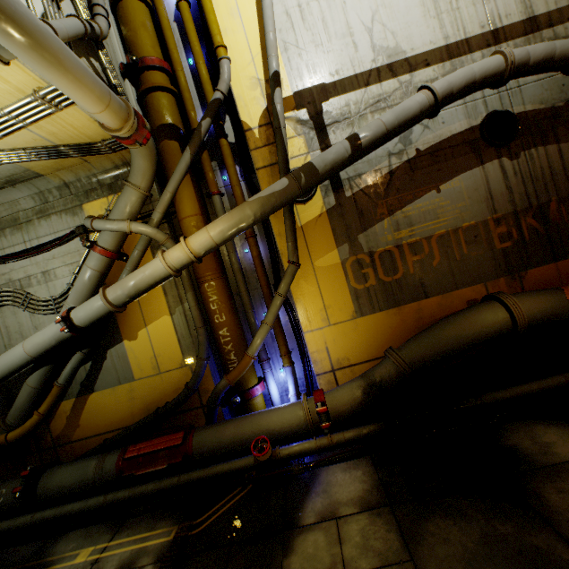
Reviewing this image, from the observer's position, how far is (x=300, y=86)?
6.69 m

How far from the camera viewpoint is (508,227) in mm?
6577

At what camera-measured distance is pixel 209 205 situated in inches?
288

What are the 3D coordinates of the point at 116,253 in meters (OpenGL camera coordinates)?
(-3.77, 0.70, -6.45)

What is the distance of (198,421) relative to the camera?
7.02 meters

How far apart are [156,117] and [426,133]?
623cm

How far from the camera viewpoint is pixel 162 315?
6.99 meters

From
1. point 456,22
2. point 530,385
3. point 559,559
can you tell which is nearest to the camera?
point 559,559

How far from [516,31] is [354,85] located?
3.76 metres

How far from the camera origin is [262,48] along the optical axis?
6.71 metres

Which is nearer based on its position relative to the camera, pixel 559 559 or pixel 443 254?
pixel 559 559

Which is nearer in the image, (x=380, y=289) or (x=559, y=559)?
(x=559, y=559)

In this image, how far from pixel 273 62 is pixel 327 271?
4.68 meters

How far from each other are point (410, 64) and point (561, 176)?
13.9 ft

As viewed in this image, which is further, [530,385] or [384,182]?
[384,182]

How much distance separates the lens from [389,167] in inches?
262

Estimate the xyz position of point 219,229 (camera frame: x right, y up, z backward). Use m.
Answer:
(-1.29, 1.07, -5.64)

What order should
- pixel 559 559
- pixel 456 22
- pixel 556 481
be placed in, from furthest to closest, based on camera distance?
pixel 456 22 → pixel 556 481 → pixel 559 559

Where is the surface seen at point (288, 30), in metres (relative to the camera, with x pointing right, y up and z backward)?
(0.10, 5.90, -6.67)

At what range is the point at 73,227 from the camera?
7.03 meters

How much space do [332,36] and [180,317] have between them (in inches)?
295

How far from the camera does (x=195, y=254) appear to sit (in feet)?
18.8

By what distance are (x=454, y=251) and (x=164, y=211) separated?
22.2 feet
